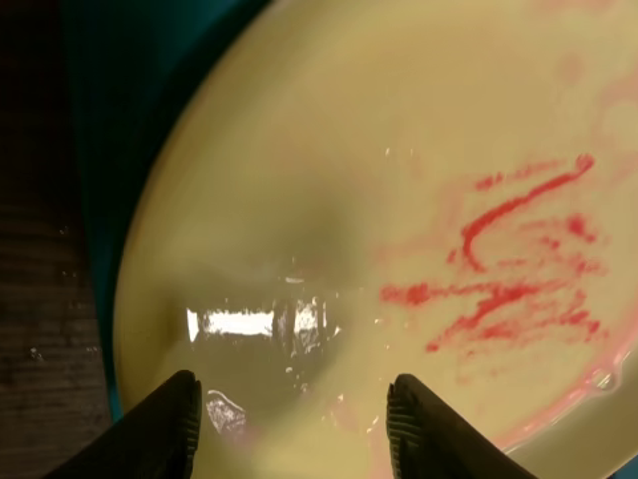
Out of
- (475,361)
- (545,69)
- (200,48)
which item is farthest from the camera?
(475,361)

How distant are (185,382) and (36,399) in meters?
0.05

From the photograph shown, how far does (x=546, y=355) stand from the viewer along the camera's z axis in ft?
0.48

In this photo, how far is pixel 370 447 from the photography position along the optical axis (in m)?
0.14

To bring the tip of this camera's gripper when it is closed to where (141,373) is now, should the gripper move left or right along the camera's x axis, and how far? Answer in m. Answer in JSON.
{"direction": "left", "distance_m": 0.038}

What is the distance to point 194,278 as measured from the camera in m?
0.10

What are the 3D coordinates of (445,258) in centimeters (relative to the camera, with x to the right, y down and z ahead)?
(3.4, 0.5, 11.9)

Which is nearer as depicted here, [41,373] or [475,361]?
[41,373]

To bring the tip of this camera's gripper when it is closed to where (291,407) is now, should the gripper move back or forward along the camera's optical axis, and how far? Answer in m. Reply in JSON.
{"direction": "forward", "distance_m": 0.028}

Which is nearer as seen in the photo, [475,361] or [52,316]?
[52,316]

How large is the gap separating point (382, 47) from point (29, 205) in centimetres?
8.2

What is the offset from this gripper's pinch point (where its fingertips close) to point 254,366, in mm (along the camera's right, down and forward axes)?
(-11, 0, 19)

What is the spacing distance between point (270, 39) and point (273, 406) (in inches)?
3.71

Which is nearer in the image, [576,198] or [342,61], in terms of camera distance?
[342,61]

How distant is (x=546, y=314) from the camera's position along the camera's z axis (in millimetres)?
138

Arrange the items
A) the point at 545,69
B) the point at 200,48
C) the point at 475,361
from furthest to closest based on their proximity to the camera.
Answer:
1. the point at 475,361
2. the point at 545,69
3. the point at 200,48

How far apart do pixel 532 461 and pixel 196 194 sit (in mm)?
150

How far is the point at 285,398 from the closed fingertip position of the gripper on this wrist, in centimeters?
2.9

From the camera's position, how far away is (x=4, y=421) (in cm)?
10.6

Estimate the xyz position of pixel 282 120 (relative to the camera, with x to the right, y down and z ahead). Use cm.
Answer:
(-0.8, -2.6, 9.4)

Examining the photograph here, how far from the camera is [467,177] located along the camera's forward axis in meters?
0.11

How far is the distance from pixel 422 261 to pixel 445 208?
15mm

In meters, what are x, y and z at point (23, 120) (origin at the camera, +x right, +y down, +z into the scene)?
(-0.059, -0.024, 0.082)

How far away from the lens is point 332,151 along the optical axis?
99 mm

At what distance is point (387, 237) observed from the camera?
0.367 feet

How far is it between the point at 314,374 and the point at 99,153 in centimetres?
7.9

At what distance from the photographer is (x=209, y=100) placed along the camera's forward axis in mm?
88
